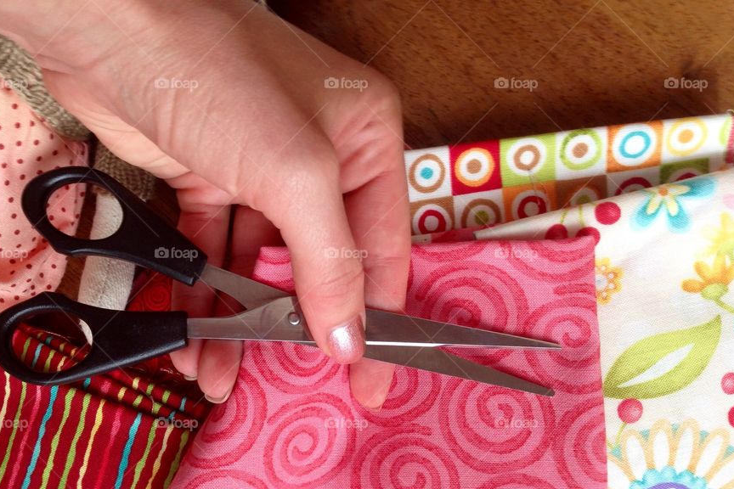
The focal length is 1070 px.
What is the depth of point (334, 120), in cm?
33.7
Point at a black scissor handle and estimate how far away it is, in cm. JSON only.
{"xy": [105, 338], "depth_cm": 32.2}
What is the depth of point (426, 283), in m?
0.339
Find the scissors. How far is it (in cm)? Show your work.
Position in the image: (245, 323)
Edge pixels: (3, 311), (551, 391)
Size in the image = √((551 - 3)² + (391 - 311)²) = 554 px
Actual size ≈ 16.9 cm
Depth = focal length · actual size / size in the image = 1070 · 16.9 / 554 = 32.6 cm
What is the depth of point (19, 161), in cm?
37.6
